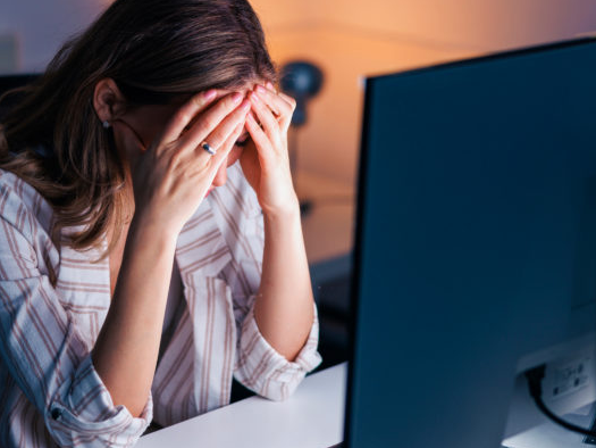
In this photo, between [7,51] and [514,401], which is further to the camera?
[7,51]

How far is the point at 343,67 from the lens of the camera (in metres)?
2.68

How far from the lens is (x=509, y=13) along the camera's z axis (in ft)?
7.52

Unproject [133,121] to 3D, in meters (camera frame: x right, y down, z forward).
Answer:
(-0.20, -0.12, 1.17)

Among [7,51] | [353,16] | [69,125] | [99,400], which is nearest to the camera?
[99,400]

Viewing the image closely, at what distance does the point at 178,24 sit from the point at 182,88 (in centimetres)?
8

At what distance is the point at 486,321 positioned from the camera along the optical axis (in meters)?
0.71

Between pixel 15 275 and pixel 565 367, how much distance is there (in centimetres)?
61

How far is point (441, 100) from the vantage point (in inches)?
25.2

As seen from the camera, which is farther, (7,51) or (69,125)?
(7,51)

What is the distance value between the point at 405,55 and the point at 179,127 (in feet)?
5.03

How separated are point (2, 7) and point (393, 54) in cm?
100

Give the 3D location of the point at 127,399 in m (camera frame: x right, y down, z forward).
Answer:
(-0.18, 0.19, 1.05)

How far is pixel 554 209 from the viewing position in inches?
28.4

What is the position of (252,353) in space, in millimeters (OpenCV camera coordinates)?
(-55, 156, 1191)

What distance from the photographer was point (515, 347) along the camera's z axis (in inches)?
29.1

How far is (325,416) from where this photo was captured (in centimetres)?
110

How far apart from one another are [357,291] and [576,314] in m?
0.22

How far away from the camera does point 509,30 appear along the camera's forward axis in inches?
90.6

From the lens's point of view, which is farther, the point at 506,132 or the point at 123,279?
the point at 123,279

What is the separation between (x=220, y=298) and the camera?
1.27 metres

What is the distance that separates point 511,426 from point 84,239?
0.59 m

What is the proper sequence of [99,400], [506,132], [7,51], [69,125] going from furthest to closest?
[7,51]
[69,125]
[99,400]
[506,132]
